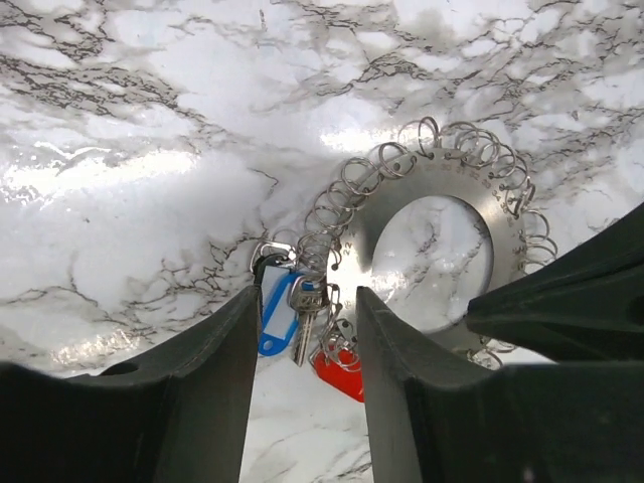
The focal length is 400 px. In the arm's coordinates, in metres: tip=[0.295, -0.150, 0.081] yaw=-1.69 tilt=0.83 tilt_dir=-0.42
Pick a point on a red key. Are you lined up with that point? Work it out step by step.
Red key: at (345, 381)
Going straight down, the gripper lands at: (275, 270)
Offset right in the image ≈ 0.040 m
Offset up in the image ≈ -0.069 m
Image right, in the arm's axes = (cos(yaw), sin(yaw)) = (cos(-1.69), sin(-1.69)) = (-0.119, -0.993)
Image up, in the arm's axes = (-sin(yaw), cos(yaw)) = (0.993, -0.119)
Move = offset right * image right + offset up * image up = 0.040 * (-0.119, -0.993) + (-0.069) * (0.993, -0.119) = (-0.073, -0.032) m
Goal = tip + move = (0.295, -0.150) + (-0.073, -0.032) = (0.222, -0.182) m
Length of the move = sqrt((-0.073)^2 + (-0.032)^2) = 0.080 m
Lined up (within 0.02 m)? 0.080 >= 0.02, so no
